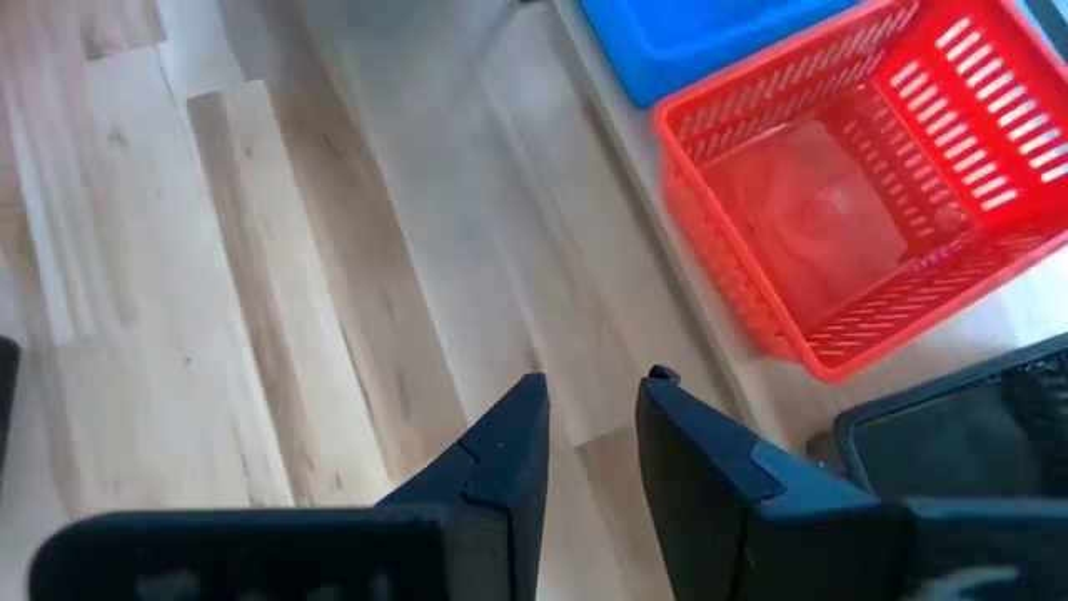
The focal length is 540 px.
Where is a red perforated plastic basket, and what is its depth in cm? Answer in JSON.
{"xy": [868, 186], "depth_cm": 26.0}
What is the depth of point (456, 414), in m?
0.264
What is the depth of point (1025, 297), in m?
0.245
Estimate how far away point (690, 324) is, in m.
0.281
